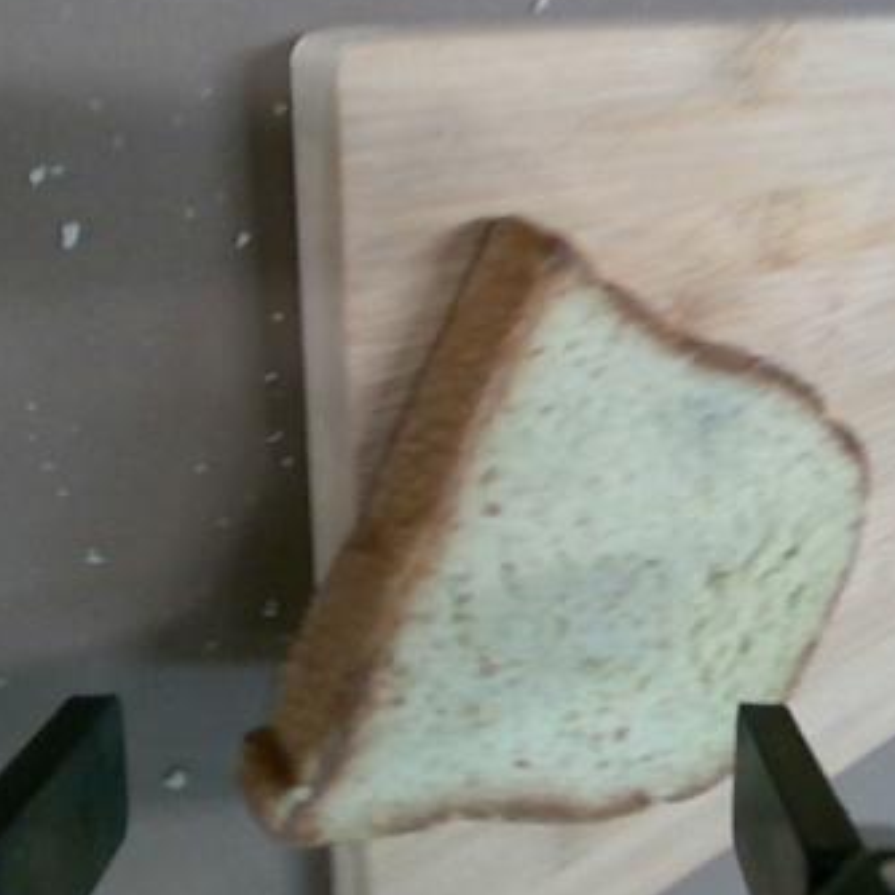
the wooden cutting board at (770,159) ahead of fingertips along the gripper's pointing direction ... 7.2 cm
left-right and up-down from the tool axis to the wooden cutting board at (770,159) ... right 6.8 cm; up 9.3 cm
